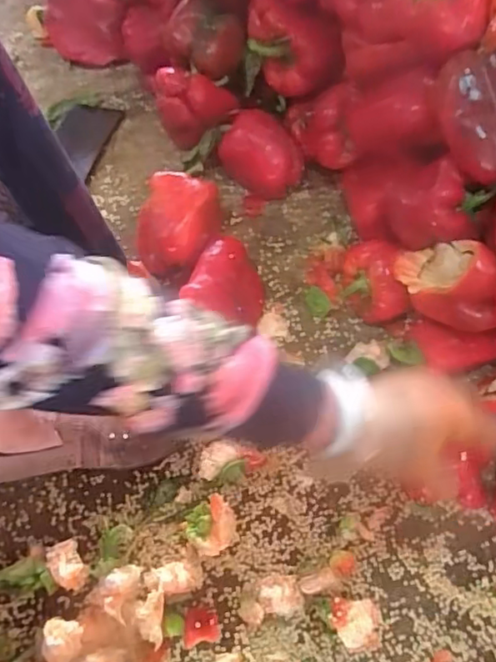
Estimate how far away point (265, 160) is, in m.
0.640
